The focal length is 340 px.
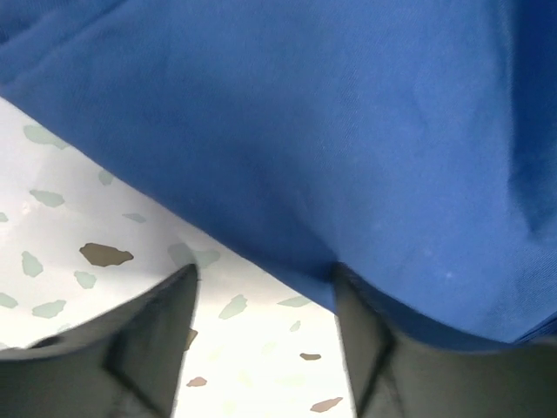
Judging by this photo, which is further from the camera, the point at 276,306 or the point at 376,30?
the point at 276,306

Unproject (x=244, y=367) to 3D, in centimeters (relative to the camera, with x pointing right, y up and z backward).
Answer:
(-2.2, -8.6, -18.7)

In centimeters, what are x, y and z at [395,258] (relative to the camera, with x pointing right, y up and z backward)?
(5.5, -2.3, -16.7)

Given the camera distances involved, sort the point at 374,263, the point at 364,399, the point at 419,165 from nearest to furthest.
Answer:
the point at 364,399 < the point at 419,165 < the point at 374,263

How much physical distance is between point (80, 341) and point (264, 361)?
0.136 m

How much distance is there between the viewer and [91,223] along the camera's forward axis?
0.129m

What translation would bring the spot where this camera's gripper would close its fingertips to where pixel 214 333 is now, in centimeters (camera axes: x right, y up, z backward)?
(-2.7, -3.7, -2.2)

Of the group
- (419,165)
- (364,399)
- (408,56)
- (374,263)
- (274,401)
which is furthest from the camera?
(274,401)

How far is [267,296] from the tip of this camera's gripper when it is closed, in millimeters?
25

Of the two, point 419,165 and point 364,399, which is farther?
point 419,165

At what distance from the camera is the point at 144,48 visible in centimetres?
10.6

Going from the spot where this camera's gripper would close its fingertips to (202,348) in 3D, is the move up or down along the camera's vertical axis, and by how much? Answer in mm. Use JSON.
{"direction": "down", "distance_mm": 46}

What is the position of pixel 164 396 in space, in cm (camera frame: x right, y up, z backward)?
(-3.6, -5.6, -10.1)

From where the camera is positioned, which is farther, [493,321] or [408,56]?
[493,321]

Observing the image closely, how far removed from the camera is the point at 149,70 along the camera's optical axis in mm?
110

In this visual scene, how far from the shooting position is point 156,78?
112mm

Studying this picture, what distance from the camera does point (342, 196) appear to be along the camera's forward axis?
143 millimetres

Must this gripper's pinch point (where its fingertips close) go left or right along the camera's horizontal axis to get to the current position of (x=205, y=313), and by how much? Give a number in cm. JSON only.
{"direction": "left", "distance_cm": 2.9}

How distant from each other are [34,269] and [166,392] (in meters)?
0.076

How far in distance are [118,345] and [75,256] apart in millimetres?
78

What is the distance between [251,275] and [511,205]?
132mm

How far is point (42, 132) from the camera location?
0.111 metres

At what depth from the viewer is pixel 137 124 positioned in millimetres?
116

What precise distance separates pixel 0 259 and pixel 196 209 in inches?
3.00

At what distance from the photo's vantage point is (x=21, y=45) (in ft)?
0.318

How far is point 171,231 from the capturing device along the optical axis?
5.44 inches
